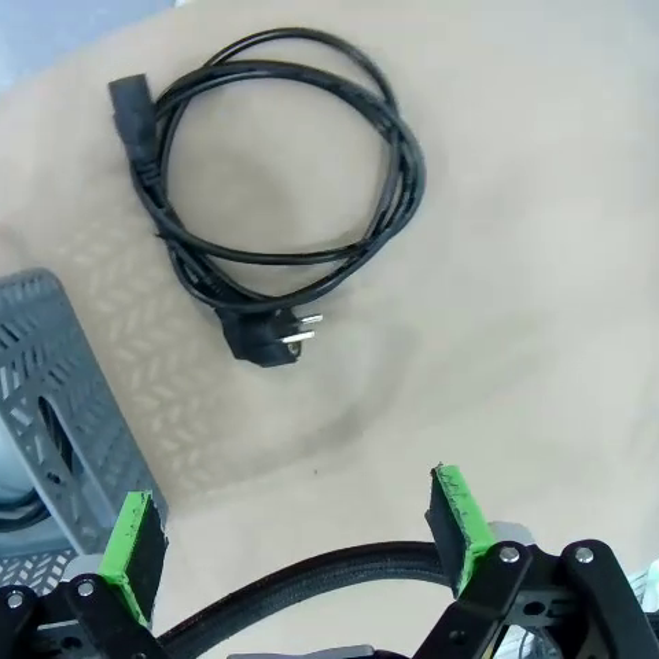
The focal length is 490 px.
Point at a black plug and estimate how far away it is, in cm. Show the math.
Position in the image: (265, 339)
Endpoints: (225, 338), (309, 338)
Span in pixels = 309 - 225 = 84 px
Real span ≈ 4.8 cm
Distance = focal length × real span / span in pixels = 490 × 4.8 / 84 = 28.0 cm
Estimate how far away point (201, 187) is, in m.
0.27
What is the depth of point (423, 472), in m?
0.34
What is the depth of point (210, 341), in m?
0.30
